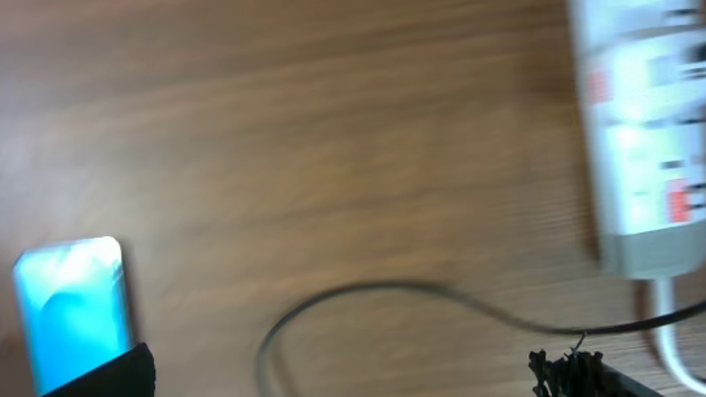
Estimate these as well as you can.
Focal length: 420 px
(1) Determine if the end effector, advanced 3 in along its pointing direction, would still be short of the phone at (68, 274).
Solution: yes
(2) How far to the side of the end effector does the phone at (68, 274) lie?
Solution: The TCP must translate sideways to align with the phone at (68, 274), by 8 in left.
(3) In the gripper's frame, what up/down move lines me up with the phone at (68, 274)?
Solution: The up/down move of the end effector in its own frame that lines it up with the phone at (68, 274) is 3 in down.
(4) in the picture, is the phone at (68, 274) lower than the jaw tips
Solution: No.
